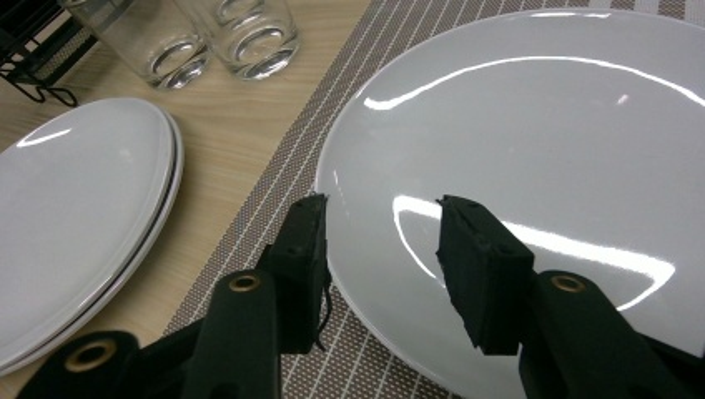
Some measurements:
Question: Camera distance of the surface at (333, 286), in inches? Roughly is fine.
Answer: About 7 inches.

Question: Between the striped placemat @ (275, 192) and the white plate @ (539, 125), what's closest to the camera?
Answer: The white plate.

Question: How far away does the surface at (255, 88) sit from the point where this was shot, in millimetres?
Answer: About 273 millimetres.

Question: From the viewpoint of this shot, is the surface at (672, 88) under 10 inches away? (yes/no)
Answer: Yes.

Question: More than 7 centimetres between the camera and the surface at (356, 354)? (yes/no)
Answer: Yes.

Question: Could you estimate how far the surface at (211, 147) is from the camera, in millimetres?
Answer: About 252 millimetres.

